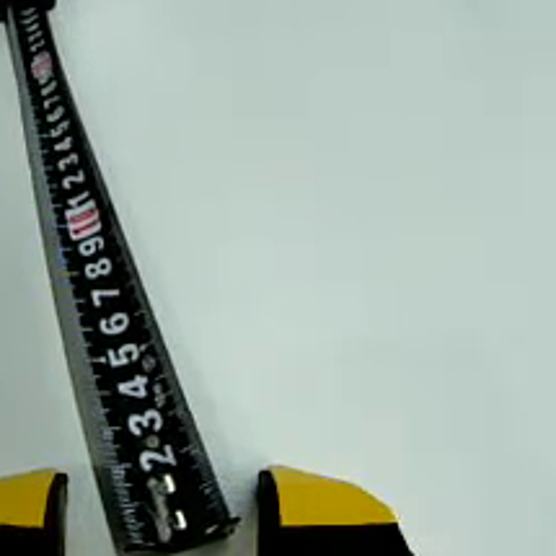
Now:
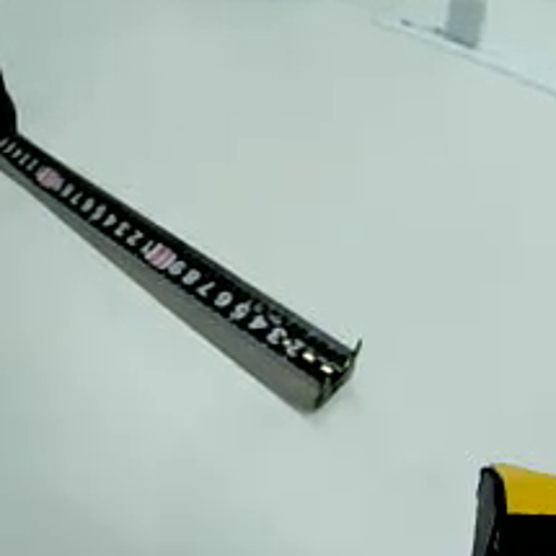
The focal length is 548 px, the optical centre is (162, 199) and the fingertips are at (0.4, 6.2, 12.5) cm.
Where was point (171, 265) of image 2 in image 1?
[88, 238]
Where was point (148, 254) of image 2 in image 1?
[72, 210]
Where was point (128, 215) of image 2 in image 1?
[82, 147]
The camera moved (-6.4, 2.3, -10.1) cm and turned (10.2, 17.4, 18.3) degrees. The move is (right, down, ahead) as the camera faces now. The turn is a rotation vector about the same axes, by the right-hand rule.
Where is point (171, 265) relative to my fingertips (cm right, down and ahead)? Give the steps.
In image 1: (88, 238)
Lens distortion: small
With the camera's turn undone = (88, 238) rotated by (-10.2, -17.4, -18.3) degrees = (-62, 399)
Shift in x = -62 - 171 = -233 px
Pixels from centre = -62 - 162 = -224 px
Depth = (focal length × move right - pixels from centre × move ahead) / shift = (548 × (-6.4) - (-224) × (-10.1)) / (-233) = (-3507.2 - 2262.4) / (-233) = -5769.6 / (-233) = 24.8 cm
Right of the camera = (x - centre x) × depth / focal length = (171 - 162) × 24.8 / 548 = 0.4 cm
Down from the camera = (y - centre y) × depth / focal length = (265 - 199) × 24.8 / 548 = 3.0 cm
Offset = (right, down, depth) - fingertips = (0.4, 3.0, 24.8) - (0.4, 6.2, 12.5) = (0.0, -3.2, 12.3) cm
Between the fingers? no
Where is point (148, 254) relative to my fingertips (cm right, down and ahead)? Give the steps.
In image 1: (72, 210)
Lens distortion: small
With the camera's turn undone = (72, 210) rotated by (-10.2, -17.4, -18.3) degrees = (-90, 375)
Shift in x = -90 - 148 = -238 px
Pixels from centre = -90 - 162 = -252 px
Depth = (focal length × move right - pixels from centre × move ahead) / shift = (548 × (-6.4) - (-252) × (-10.1)) / (-238) = (-3507.2 - 2545.2) / (-238) = -6052.4 / (-238) = 25.4 cm
Right of the camera = (x - centre x) × depth / focal length = (148 - 162) × 25.4 / 548 = -0.6 cm
Down from the camera = (y - centre y) × depth / focal length = (254 - 199) × 25.4 / 548 = 2.5 cm
Offset = (right, down, depth) - fingertips = (-0.6, 2.5, 25.4) - (0.4, 6.2, 12.5) = (-1.0, -3.7, 12.9) cm
Between the fingers? no
